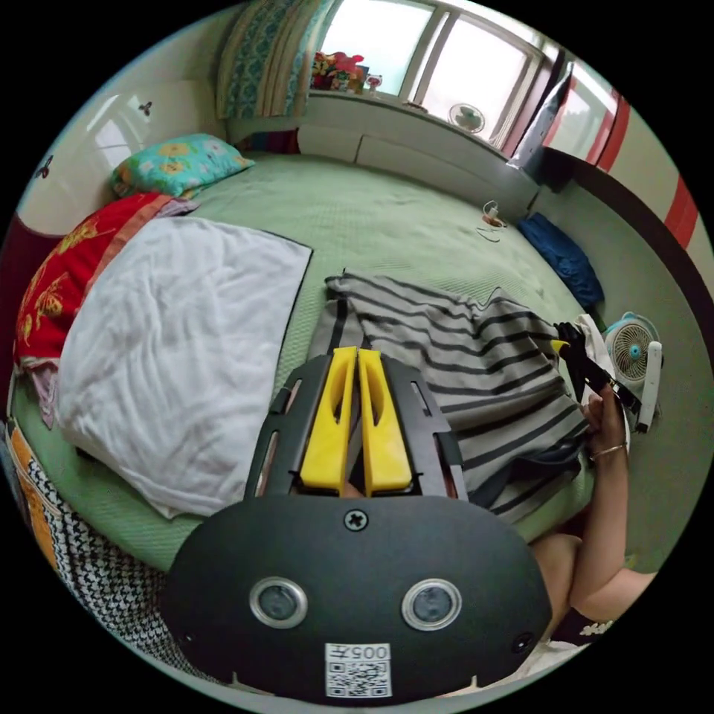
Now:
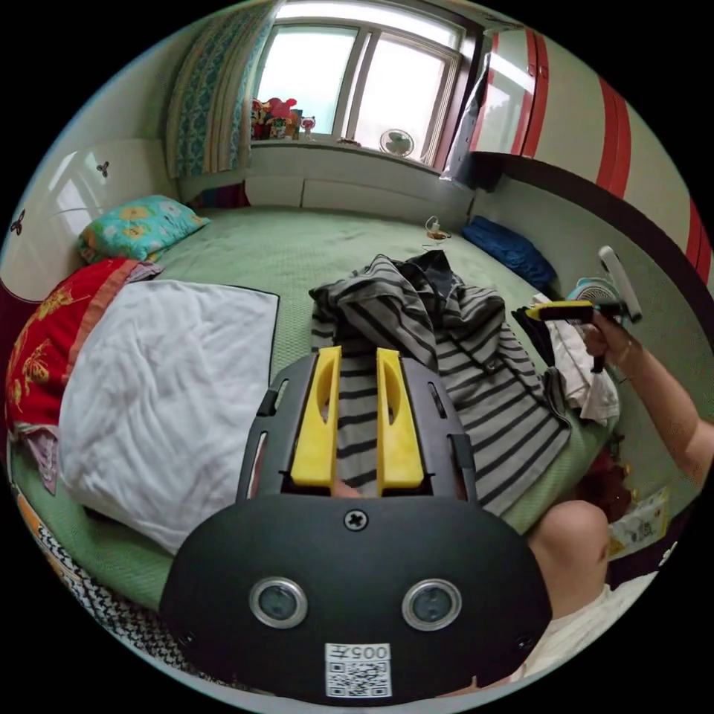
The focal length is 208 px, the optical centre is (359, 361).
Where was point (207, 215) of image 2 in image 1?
[253, 157]
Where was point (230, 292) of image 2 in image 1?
[260, 238]
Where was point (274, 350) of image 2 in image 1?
[296, 309]
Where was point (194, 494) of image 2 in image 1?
[181, 452]
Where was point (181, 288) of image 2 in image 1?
[208, 228]
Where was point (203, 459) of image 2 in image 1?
[195, 417]
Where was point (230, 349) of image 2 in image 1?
[247, 301]
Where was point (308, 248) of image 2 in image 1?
[354, 204]
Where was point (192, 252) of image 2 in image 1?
[230, 192]
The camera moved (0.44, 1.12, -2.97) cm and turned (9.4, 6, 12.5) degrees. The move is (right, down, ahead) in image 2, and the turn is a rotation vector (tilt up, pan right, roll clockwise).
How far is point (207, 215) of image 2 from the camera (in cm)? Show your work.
Same point in image 1: (253, 157)
Lens distortion: too large to triangulate
Estimated depth ≈ 81.8 cm
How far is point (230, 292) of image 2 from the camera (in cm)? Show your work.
Same point in image 1: (260, 238)
Lens distortion: too large to triangulate
Estimated depth ≈ 29.4 cm
